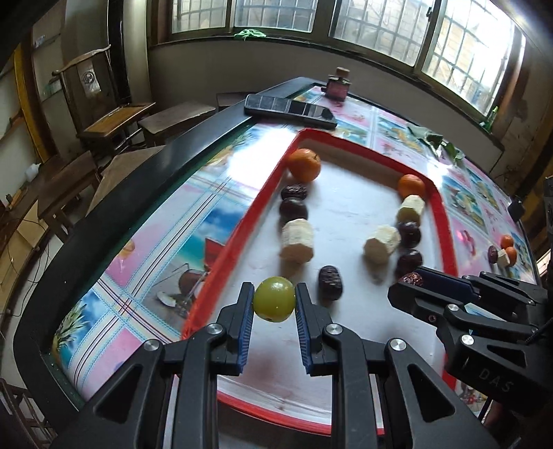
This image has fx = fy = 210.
From where the picture was taken, the point at (184,333) is about 4.1 inches away.
The segment joining the point at (444,147) and the point at (309,398) has a length of 24.6 inches.
From the look of it, the point at (237,107) is 12.9 inches from the camera.
The point at (444,147) sits deeper in the scene than the point at (327,368), by 13.2 inches.
